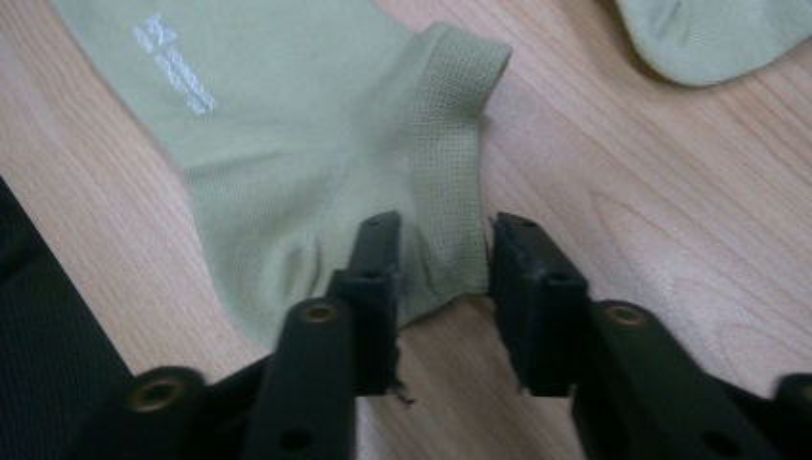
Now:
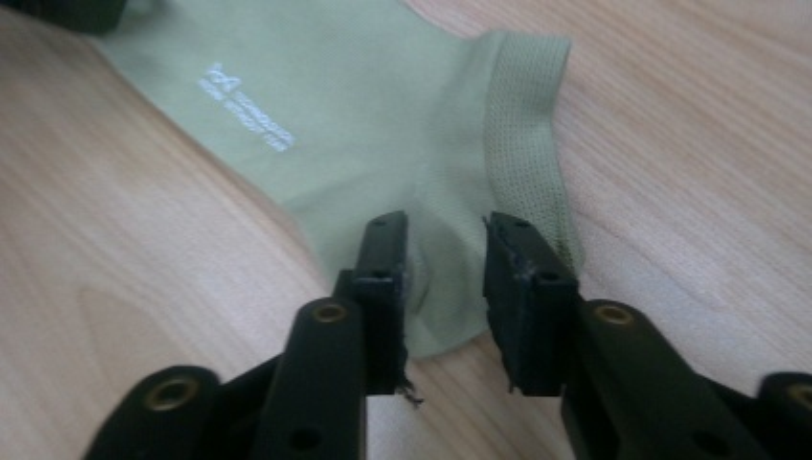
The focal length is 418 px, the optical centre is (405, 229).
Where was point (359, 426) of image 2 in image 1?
on the gripper
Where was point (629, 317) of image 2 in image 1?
on the gripper
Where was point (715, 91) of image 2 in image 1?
out of view
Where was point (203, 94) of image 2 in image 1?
moved
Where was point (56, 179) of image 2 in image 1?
out of view
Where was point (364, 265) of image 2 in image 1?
on the gripper
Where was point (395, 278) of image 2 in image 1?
on the gripper
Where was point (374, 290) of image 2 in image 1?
on the gripper
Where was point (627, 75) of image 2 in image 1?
out of view
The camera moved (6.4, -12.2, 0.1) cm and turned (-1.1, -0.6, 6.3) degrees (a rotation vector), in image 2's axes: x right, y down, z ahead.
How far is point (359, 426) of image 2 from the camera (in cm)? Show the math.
In image 1: it moves with the camera, so can't triangulate
Depth ≈ 5.0 cm
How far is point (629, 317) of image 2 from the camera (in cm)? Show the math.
In image 1: it moves with the camera, so can't triangulate
Depth ≈ 7.0 cm
